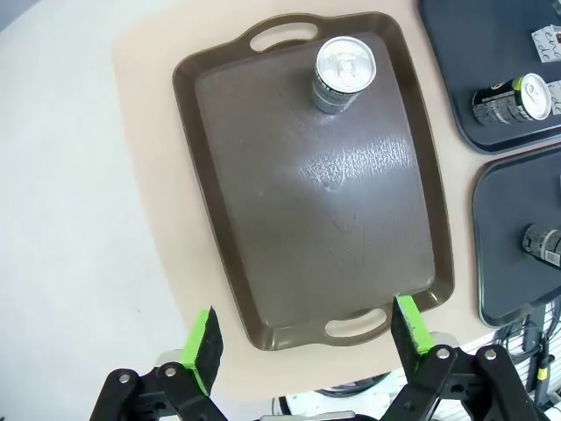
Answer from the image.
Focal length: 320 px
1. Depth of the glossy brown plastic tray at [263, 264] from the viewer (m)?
0.405 m
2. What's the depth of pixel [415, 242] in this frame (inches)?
15.7 in
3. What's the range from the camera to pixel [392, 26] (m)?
0.321 m
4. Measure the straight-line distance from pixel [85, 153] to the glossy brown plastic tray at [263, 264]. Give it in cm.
29.5 cm
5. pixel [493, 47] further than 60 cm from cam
Nope
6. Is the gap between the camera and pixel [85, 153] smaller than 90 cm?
Yep
